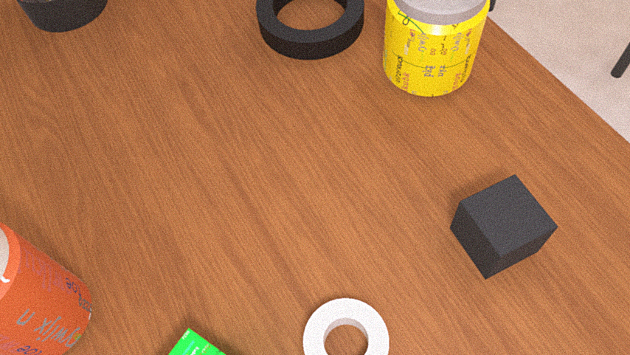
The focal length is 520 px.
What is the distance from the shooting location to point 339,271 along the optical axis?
403 millimetres

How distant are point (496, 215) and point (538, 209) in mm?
31

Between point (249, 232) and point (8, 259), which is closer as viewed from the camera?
point (8, 259)

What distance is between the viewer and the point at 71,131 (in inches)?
19.28

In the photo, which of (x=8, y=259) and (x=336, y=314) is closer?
(x=8, y=259)

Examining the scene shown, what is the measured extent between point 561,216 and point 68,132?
0.444m

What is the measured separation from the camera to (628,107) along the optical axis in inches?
49.48

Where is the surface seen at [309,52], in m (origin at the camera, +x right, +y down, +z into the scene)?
(-0.005, -0.122, 0.506)

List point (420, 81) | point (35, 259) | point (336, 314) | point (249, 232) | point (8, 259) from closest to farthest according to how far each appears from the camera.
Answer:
1. point (8, 259)
2. point (35, 259)
3. point (336, 314)
4. point (249, 232)
5. point (420, 81)

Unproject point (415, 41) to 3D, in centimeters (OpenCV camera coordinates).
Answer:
(8.3, -11.2, 42.3)

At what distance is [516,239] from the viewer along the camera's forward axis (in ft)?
1.165

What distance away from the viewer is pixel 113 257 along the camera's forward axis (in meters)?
0.421

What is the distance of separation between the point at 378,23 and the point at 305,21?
0.077m

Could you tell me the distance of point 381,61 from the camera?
1.668ft

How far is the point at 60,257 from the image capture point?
42.4cm

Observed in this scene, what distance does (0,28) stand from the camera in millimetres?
567

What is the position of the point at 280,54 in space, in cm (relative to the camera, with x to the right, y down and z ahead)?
(-3.5, -12.4, 52.1)

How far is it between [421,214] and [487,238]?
0.074 meters

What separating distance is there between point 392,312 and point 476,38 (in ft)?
0.775

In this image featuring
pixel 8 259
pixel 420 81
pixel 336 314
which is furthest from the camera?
pixel 420 81

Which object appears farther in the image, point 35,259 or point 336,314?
point 336,314

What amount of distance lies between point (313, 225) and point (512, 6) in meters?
1.284

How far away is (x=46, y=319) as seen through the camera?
0.342 m
